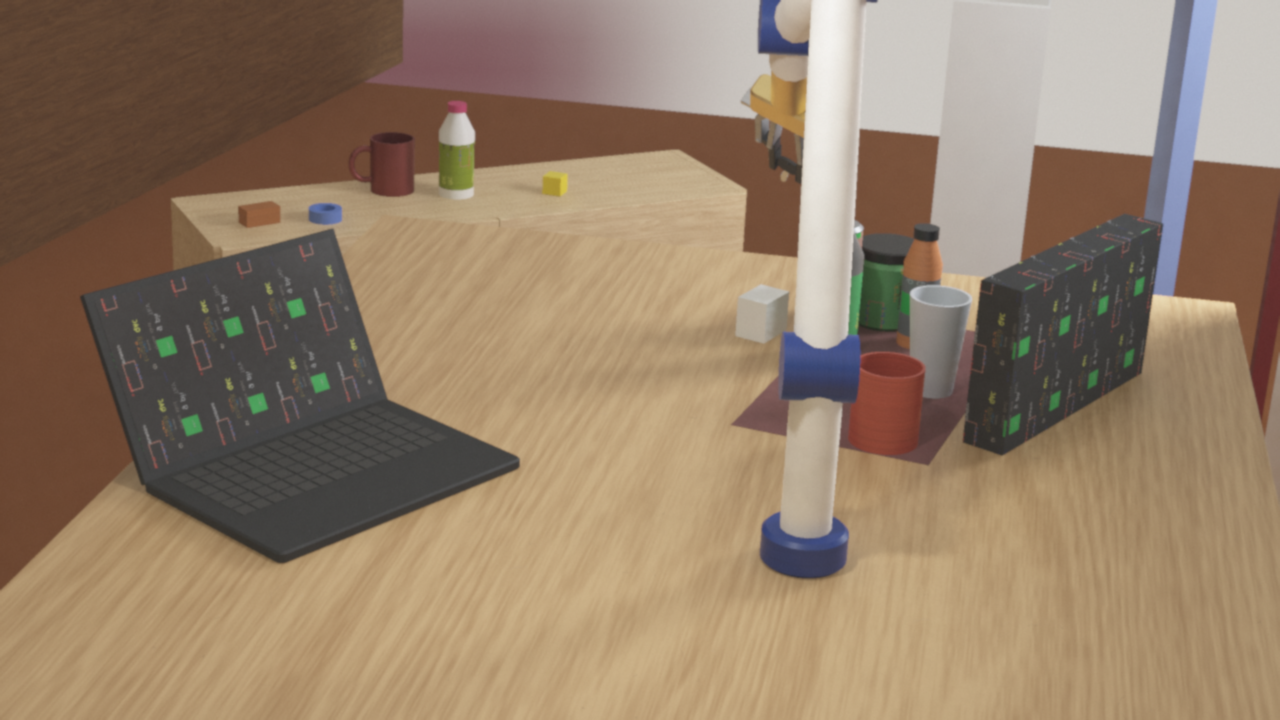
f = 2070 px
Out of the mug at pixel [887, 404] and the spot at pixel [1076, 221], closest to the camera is the mug at pixel [887, 404].
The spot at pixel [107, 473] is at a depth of 4.17 meters.
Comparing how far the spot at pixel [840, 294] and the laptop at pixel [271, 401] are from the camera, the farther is the laptop at pixel [271, 401].
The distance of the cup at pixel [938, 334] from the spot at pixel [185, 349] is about 0.81 meters.
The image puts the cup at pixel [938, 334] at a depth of 2.28 meters.
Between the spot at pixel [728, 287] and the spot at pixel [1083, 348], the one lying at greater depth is the spot at pixel [728, 287].
